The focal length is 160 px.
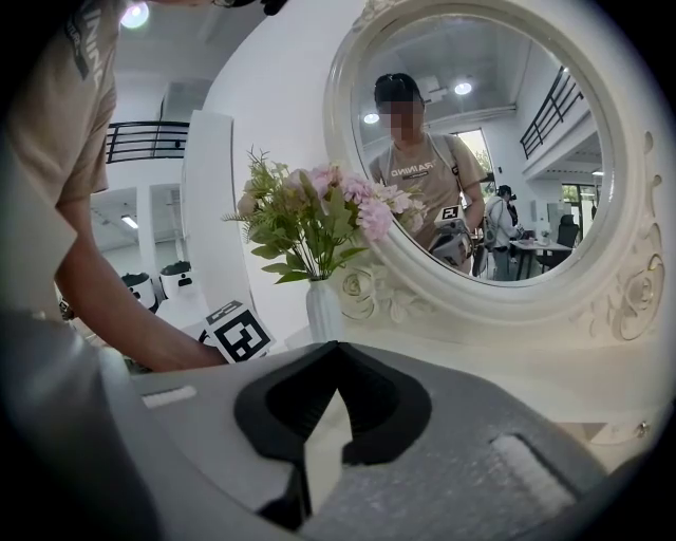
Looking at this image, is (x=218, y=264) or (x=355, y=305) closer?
(x=355, y=305)

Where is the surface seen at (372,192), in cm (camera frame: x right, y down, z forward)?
(3.9, -8.3, 16.7)

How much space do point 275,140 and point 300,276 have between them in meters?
0.499

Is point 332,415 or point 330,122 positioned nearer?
point 332,415

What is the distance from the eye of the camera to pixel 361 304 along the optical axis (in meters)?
0.291

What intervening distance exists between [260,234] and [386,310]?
0.246m

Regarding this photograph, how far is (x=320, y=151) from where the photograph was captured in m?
0.326

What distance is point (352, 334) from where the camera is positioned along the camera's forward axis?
299 millimetres

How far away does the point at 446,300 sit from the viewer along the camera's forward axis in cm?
19.9

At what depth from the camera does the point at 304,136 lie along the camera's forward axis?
346 millimetres

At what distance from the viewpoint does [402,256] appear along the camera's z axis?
22.6cm

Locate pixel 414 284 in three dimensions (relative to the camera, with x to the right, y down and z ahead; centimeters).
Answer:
(11.5, 2.7, 22.5)

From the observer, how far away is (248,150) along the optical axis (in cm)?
56.2

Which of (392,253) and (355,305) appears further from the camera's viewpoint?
(355,305)

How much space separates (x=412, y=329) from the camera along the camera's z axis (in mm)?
253

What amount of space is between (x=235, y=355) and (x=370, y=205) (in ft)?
0.761

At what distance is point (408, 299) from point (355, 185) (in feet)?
0.638
